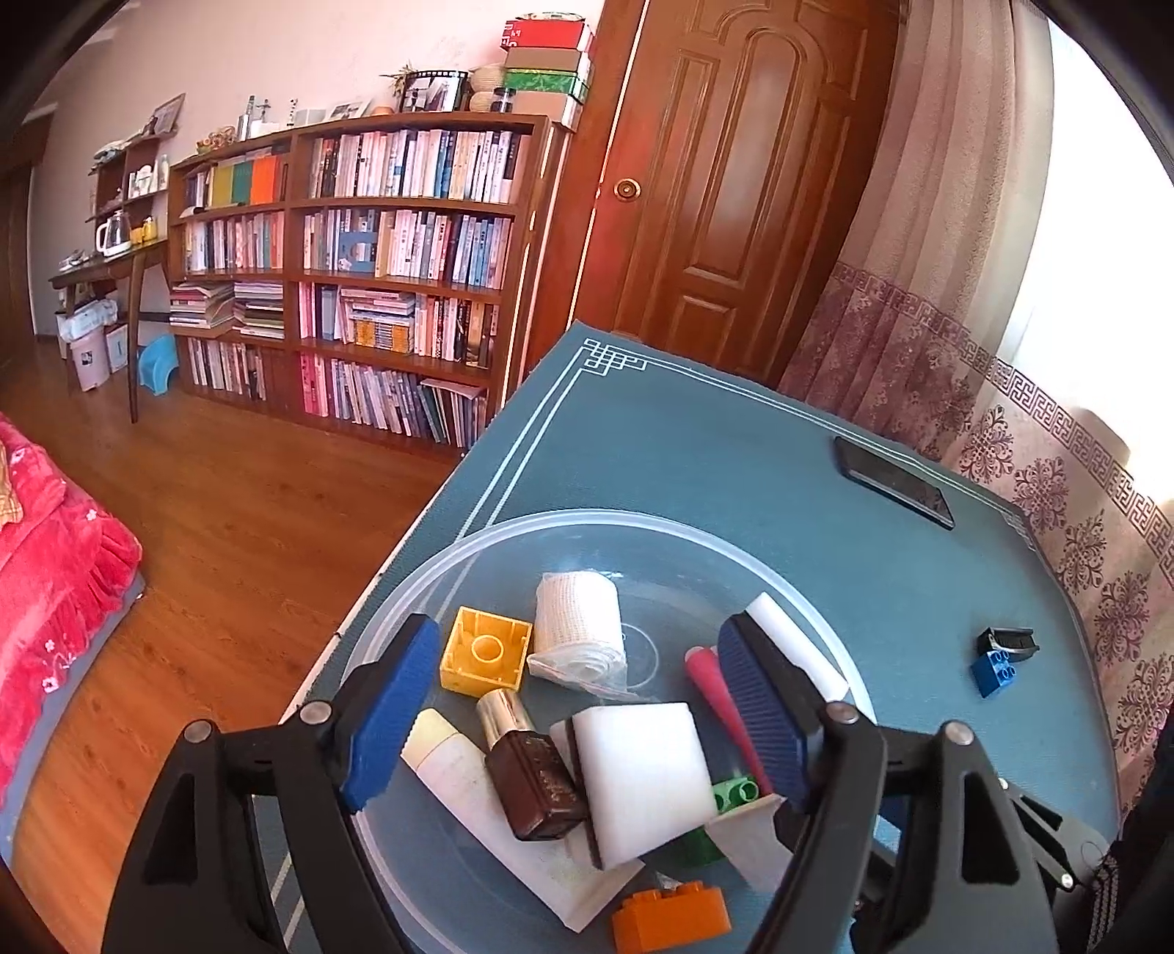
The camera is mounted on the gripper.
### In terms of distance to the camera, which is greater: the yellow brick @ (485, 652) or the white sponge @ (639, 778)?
the yellow brick

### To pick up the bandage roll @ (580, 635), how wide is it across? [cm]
4 cm

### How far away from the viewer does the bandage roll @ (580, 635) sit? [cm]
17 cm

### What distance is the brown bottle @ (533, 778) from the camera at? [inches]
5 in

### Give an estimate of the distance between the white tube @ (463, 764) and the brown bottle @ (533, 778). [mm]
31 mm

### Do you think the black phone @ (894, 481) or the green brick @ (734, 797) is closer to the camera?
the green brick

